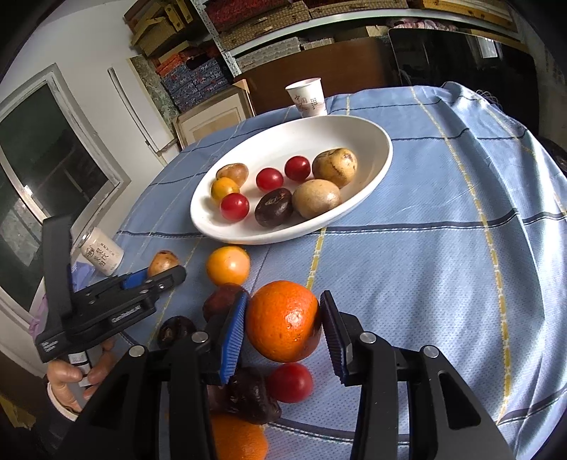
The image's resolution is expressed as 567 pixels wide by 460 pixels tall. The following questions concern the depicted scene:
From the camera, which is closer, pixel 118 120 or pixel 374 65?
pixel 374 65

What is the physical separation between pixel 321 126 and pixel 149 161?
1.437m

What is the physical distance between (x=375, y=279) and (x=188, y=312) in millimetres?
177

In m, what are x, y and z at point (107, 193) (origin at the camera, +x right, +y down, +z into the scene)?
(-1.159, -0.315, 1.056)

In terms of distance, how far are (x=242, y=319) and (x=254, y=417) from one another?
6.0 cm

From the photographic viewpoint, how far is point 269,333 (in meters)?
0.095

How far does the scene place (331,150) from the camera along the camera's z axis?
0.677ft

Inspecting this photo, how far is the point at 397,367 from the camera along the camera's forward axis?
6.1 centimetres

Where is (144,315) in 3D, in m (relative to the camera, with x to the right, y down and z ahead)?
(-0.111, 0.059, 0.139)

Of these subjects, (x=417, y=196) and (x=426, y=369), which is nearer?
(x=426, y=369)

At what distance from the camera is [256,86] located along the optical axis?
1.066 metres

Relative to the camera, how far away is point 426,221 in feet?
0.538

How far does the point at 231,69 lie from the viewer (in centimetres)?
101.7

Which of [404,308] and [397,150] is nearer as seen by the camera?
[404,308]

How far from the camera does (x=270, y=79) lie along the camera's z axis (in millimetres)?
1016

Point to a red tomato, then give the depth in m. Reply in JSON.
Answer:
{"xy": [291, 382], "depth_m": 0.108}

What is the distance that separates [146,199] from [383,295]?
553 mm

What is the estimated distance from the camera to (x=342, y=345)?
7.2cm
